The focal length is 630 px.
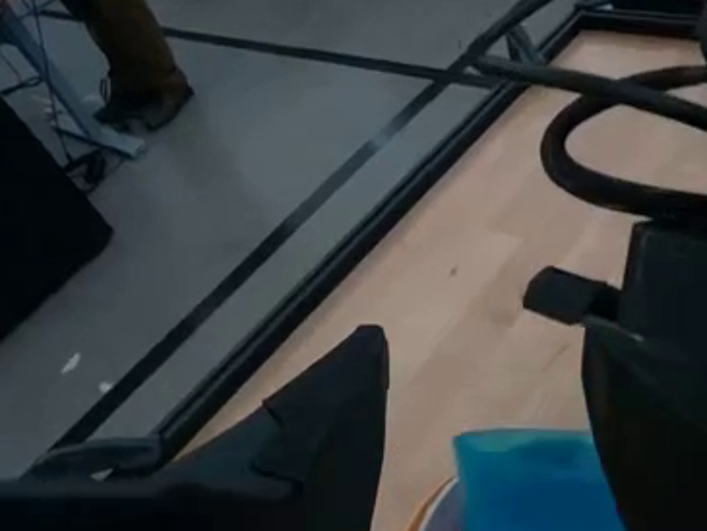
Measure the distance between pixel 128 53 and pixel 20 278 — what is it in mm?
964

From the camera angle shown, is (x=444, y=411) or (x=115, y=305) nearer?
(x=444, y=411)

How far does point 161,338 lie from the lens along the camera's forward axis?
1739 mm

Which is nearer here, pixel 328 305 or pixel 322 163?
pixel 328 305

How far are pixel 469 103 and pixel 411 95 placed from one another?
9.45 inches

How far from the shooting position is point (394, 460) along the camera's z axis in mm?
446

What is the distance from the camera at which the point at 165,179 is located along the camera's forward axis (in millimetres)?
2301

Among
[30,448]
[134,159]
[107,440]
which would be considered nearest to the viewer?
[107,440]

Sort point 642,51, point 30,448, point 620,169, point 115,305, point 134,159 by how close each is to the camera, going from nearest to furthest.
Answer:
point 620,169
point 642,51
point 30,448
point 115,305
point 134,159

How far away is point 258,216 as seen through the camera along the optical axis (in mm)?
1975

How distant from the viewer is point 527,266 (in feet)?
1.72

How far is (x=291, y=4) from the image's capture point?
3053mm

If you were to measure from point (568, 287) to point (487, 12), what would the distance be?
2.42m

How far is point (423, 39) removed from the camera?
2.40 meters

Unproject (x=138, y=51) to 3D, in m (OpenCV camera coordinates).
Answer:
(-0.796, -0.805, 2.445)

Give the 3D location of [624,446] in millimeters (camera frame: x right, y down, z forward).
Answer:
(38, 26, 85)

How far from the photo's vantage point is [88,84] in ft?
9.09

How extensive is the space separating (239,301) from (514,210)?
125.2cm

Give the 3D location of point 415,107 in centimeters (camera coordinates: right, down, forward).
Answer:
(21.3, -53.3, 209.4)

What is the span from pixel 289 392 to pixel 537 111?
2.159ft

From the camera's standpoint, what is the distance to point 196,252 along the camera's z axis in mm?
1947

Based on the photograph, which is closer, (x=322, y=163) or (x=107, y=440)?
(x=107, y=440)

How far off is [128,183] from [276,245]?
82.6cm
